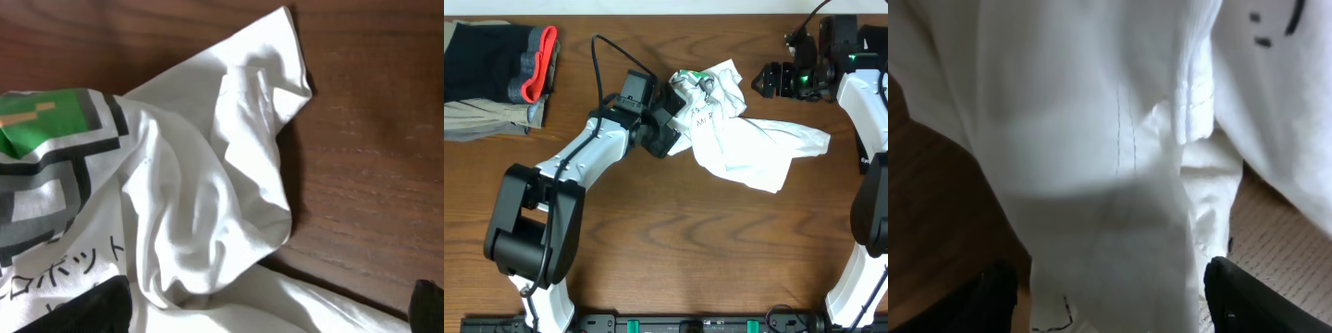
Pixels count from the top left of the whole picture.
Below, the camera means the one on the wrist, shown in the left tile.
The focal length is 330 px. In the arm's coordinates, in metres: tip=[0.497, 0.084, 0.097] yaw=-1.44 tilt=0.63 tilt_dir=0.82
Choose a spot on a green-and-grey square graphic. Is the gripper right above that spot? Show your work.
Green-and-grey square graphic: at (34, 154)
Where the gripper would land: (349, 252)
Offset right in the picture ≈ -0.142 m
Offset up in the picture ≈ 0.053 m
Picture right, in the arm's axes = (cos(yaw), sin(yaw)) = (cos(-1.44), sin(-1.44)) = (0.130, -0.991)
Picture up, in the arm's axes = (-sin(yaw), cos(yaw)) = (0.991, 0.130)
Move = offset right × picture right + offset up × picture up = -0.142 × (0.130, -0.991) + 0.053 × (0.991, 0.130) = (0.034, 0.148) m
Target = tip + move = (0.497, 0.084) + (0.034, 0.148) = (0.531, 0.232) m
Distance to move = √(0.034² + 0.148²) = 0.152 m
Lined up (within 0.02 m)? 0.152 ≥ 0.02, so no
